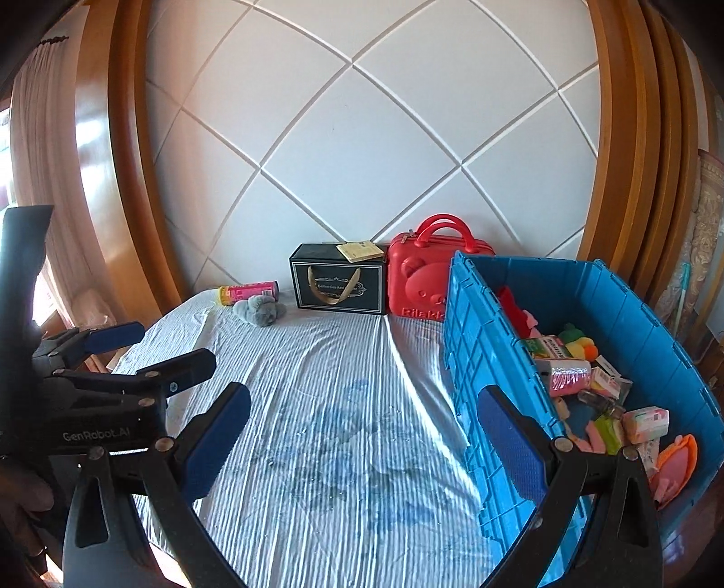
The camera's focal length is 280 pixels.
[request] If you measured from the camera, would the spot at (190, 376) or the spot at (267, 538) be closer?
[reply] spot at (190, 376)
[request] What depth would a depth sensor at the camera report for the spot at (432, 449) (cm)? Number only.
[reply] 49.0
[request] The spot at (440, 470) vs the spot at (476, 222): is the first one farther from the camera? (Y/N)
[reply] N
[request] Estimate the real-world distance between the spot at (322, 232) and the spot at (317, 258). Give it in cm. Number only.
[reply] 12.7
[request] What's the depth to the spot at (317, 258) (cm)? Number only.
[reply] 77.7
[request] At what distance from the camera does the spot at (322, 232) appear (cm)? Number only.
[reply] 85.7
